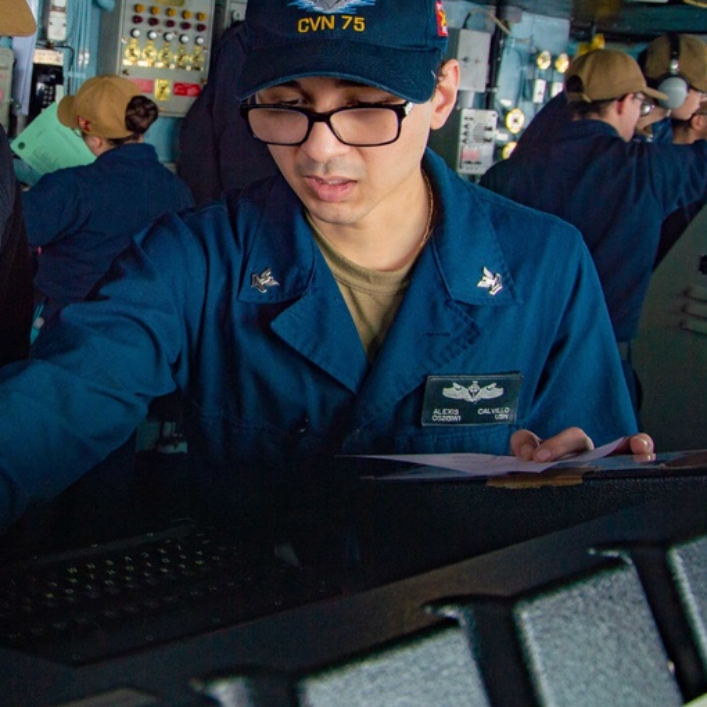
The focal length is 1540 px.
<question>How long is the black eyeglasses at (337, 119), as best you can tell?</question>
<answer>about 0.15 metres</answer>
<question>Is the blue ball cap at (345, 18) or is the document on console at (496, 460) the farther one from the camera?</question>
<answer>the blue ball cap</answer>
